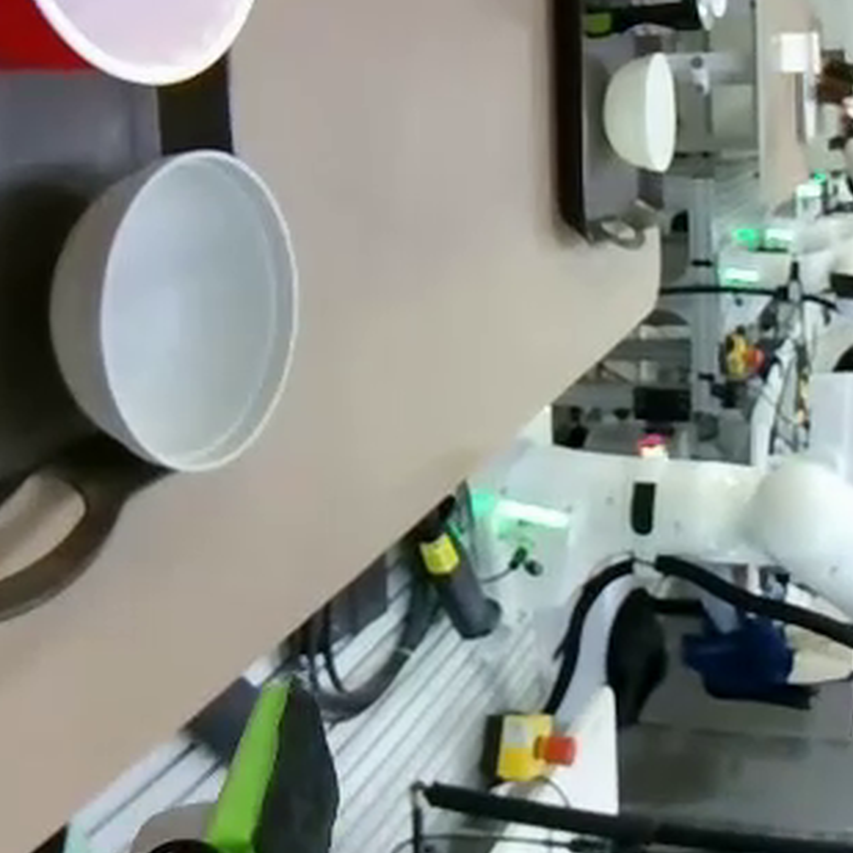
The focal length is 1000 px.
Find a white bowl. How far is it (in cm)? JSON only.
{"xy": [178, 274], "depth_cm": 39.2}
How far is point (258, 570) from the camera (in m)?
0.497
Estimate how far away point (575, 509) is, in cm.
123.7
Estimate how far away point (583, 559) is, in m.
1.255
